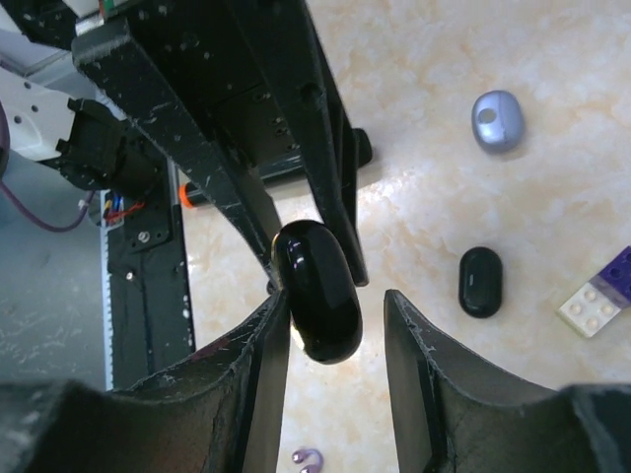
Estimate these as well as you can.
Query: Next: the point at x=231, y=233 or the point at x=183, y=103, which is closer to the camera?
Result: point at x=183, y=103
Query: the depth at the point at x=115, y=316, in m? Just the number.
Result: 0.559
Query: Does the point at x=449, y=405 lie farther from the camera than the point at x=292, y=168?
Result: No.
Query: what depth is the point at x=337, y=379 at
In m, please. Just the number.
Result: 0.432
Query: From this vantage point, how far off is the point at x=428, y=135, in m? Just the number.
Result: 0.458
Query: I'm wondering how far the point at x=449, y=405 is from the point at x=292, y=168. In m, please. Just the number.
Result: 0.436
